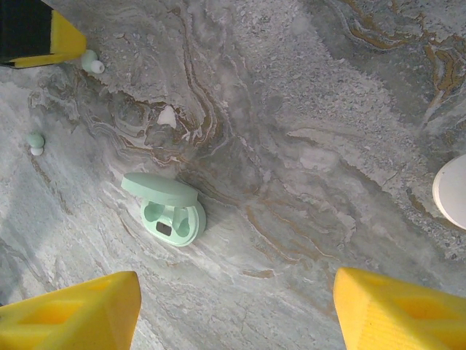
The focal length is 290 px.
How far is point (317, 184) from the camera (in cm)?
18.8
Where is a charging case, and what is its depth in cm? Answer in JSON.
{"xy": [169, 211], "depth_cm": 22.4}
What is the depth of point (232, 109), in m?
0.218
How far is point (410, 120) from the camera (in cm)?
16.4
